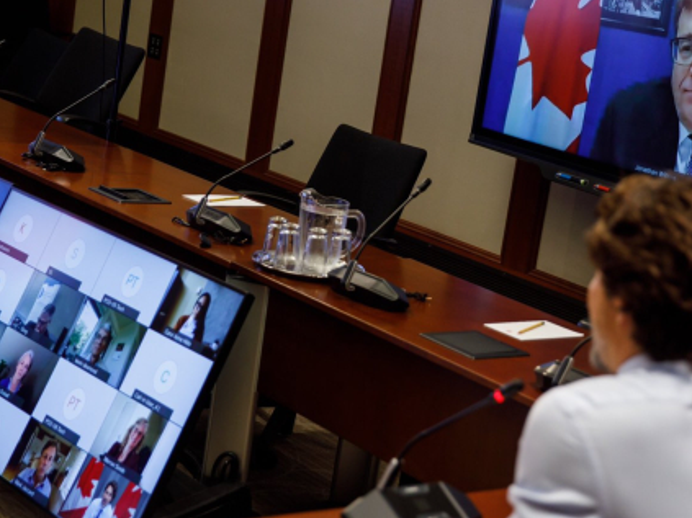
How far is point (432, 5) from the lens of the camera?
543 cm

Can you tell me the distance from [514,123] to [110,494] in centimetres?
279

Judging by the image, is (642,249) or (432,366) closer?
(642,249)

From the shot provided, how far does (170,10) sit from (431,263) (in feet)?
8.24

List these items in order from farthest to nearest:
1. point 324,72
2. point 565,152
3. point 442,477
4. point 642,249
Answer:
point 324,72 → point 565,152 → point 442,477 → point 642,249

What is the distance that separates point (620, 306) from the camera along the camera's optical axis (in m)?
1.29

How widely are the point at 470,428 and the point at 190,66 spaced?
15.4 ft

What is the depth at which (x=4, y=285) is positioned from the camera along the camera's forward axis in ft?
9.93

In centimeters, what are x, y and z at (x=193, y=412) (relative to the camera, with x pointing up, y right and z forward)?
(-33, -32, 246)

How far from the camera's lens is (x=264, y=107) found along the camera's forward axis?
6278 millimetres

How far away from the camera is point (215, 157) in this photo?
6572 mm

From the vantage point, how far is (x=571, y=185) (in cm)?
457

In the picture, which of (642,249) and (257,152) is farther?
(257,152)

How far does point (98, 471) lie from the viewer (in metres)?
2.62

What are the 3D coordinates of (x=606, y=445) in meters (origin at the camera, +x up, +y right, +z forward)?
(-0.20, 0.28, 1.20)

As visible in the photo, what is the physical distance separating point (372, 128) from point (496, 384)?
3519 millimetres

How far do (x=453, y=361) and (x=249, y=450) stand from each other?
646mm

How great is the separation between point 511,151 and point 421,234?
2.81 ft

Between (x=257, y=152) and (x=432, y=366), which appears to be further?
(x=257, y=152)

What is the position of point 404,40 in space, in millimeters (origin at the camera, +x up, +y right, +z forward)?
(1059, 285, 5530)

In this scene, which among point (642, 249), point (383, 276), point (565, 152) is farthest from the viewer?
point (565, 152)

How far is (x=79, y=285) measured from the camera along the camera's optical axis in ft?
9.30

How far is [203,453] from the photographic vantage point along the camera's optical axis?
3124 millimetres
